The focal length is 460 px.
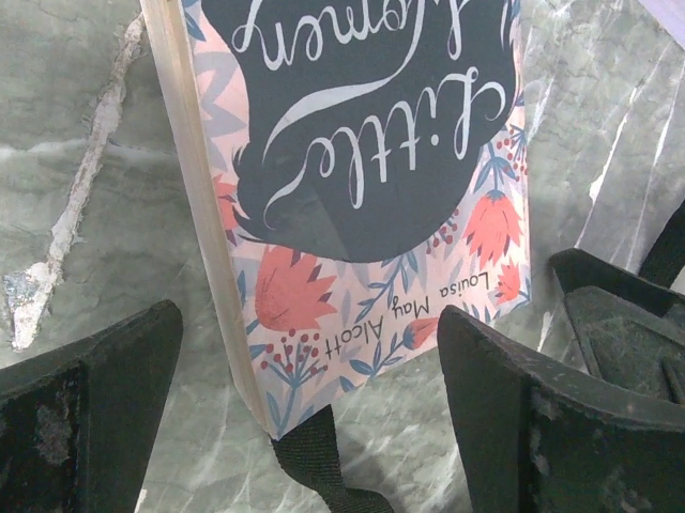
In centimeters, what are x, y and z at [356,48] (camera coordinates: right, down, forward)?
(0.4, -6.0, 13.3)

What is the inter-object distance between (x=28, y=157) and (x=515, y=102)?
0.161 m

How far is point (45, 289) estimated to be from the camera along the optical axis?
131 millimetres

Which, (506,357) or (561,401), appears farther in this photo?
(506,357)

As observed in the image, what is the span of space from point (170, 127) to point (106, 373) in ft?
0.253

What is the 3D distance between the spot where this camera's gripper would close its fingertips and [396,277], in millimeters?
33

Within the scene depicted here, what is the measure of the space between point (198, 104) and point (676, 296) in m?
0.224

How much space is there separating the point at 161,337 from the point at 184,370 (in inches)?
1.17

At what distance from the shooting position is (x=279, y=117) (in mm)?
122

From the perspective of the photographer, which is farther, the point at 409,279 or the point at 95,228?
the point at 409,279

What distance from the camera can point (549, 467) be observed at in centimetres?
7.6

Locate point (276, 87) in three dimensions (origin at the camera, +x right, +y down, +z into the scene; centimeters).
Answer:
(-1.7, -4.4, 12.0)

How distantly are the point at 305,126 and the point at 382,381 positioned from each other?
0.115m

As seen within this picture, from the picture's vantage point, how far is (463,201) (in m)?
0.167

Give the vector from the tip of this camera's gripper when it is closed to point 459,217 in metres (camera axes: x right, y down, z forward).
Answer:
(0.054, -0.032, 0.018)

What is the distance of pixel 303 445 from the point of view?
166 mm

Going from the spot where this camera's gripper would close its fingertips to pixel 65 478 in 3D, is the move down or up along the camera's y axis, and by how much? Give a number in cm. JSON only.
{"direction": "down", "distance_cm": 2.3}

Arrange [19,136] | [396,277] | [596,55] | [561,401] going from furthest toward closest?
[596,55]
[396,277]
[19,136]
[561,401]

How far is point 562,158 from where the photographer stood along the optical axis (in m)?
0.223

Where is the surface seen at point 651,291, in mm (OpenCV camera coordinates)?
(144, 16, 219)

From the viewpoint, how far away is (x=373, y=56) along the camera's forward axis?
13.7 cm

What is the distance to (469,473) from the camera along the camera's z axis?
0.117 metres

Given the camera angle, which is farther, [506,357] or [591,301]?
[591,301]

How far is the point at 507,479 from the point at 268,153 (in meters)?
0.094

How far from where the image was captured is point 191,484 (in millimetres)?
163

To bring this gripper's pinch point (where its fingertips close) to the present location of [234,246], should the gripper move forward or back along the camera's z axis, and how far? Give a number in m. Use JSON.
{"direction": "back", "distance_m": 0.029}

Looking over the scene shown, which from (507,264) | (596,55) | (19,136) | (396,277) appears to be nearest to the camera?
(19,136)
